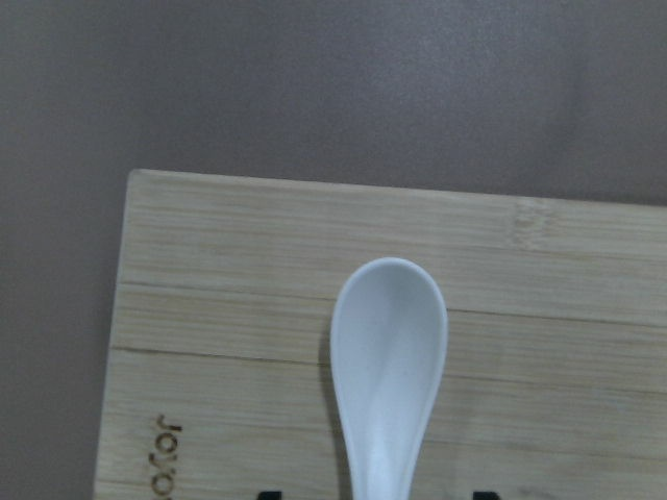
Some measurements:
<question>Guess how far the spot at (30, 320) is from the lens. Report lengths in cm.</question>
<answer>17.9</answer>
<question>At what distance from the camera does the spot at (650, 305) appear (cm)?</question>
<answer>16.7</answer>
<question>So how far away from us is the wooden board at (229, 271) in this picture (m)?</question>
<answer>0.172</answer>
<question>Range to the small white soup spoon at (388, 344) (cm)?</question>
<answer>16.2</answer>
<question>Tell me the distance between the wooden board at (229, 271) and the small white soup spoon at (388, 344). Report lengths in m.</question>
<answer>0.061</answer>
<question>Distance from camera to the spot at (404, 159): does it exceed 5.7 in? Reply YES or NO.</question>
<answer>YES</answer>
